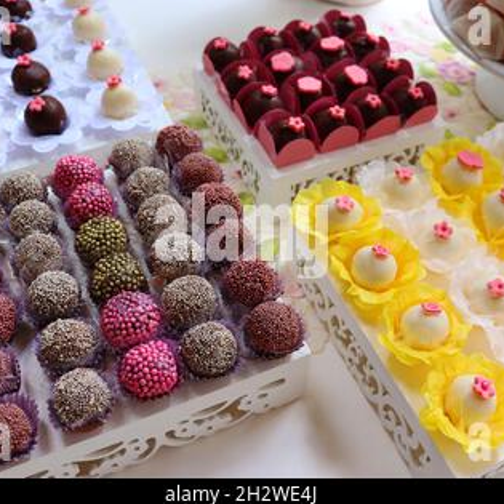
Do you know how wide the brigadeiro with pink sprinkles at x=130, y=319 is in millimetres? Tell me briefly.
Around 30 millimetres across.

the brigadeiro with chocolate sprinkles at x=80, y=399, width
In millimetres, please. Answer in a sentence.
My estimate is 30 millimetres.

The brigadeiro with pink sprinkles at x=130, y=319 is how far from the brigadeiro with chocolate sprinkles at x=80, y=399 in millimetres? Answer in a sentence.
It's about 47 millimetres.

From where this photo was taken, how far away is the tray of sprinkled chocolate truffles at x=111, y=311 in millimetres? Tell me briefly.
539 millimetres from the camera.

